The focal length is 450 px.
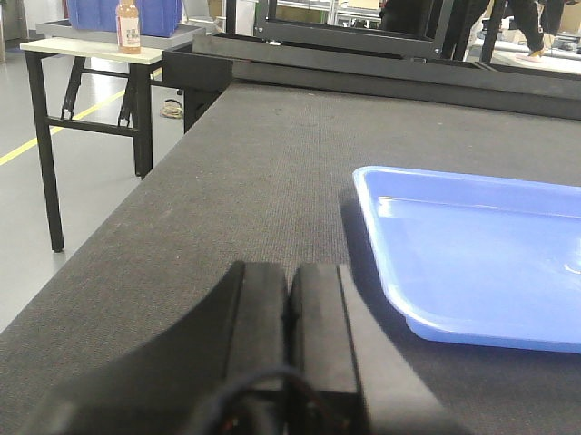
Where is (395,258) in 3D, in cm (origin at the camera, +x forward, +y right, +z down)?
(40.2, 10.3, 5.5)

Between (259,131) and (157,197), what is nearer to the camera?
(157,197)

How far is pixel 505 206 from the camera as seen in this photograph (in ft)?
1.69

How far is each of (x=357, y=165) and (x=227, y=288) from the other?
535mm

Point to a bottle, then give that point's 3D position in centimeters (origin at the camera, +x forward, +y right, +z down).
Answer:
(128, 25), at (125.3, -42.1, -47.8)

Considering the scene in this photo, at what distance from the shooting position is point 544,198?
0.51 metres

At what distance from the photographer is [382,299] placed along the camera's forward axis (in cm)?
34.5

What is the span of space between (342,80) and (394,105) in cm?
12.6

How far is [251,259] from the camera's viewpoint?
1.222ft

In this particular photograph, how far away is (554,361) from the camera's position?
302 mm

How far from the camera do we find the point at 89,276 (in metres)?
0.33

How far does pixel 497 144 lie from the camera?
2.483ft

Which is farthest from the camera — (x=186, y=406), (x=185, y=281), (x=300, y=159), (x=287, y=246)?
(x=300, y=159)

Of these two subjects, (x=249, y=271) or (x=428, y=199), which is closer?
(x=249, y=271)

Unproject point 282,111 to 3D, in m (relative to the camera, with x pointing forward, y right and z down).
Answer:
(0.814, 0.005, -0.156)

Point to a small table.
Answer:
(83, 50)

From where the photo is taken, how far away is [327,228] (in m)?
0.44

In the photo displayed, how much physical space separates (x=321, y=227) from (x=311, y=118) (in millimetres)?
397
